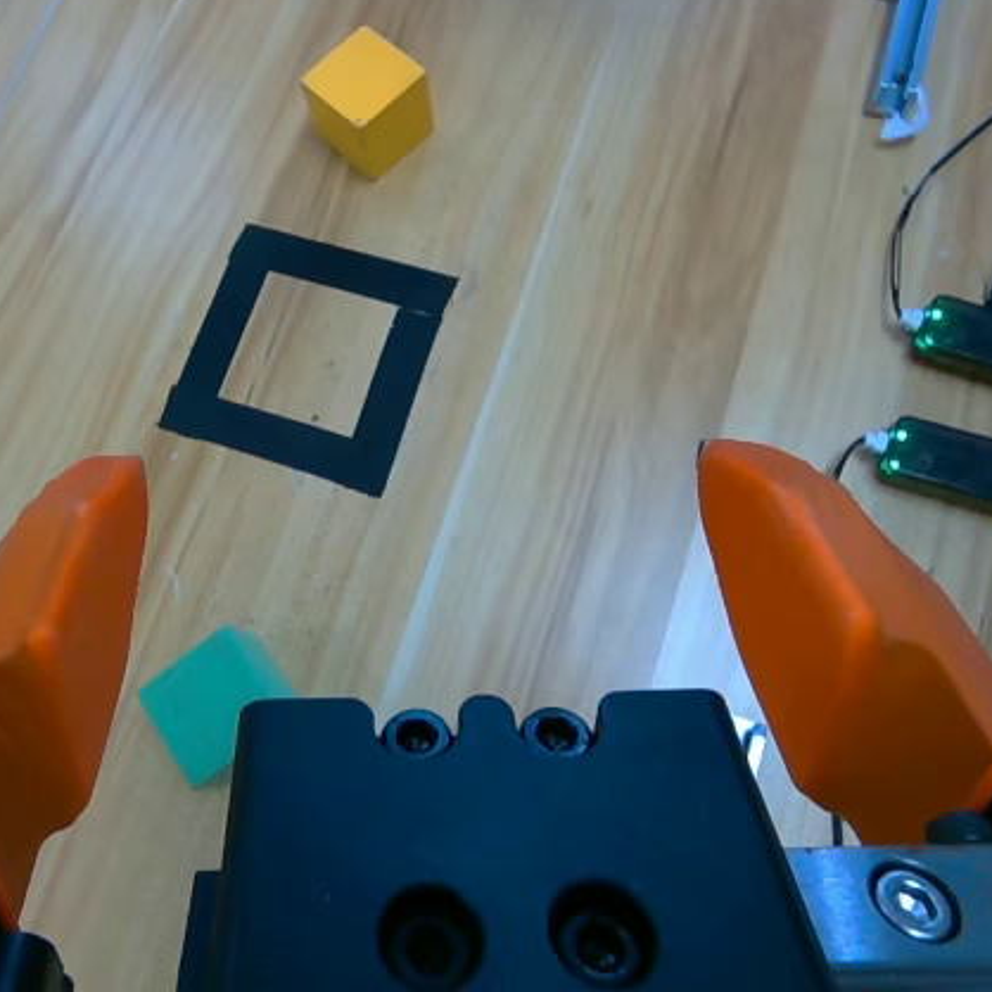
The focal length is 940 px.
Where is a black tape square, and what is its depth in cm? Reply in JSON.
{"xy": [359, 459], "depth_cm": 38.5}
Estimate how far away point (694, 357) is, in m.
0.37
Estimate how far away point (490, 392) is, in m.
0.38
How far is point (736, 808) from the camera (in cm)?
7.2
